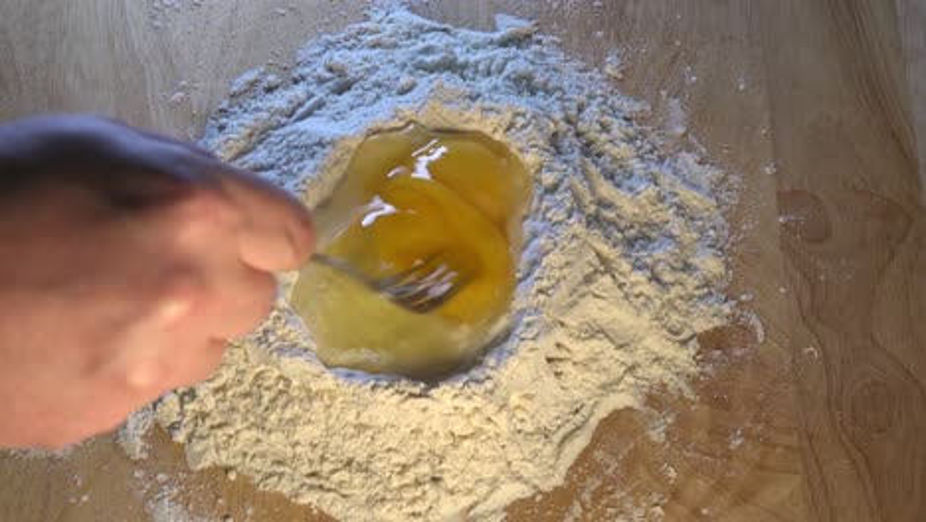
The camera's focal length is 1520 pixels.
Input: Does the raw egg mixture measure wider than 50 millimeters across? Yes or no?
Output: Yes.
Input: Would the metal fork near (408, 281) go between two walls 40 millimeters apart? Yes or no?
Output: Yes.
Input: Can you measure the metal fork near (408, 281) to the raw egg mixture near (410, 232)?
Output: 26 millimeters.
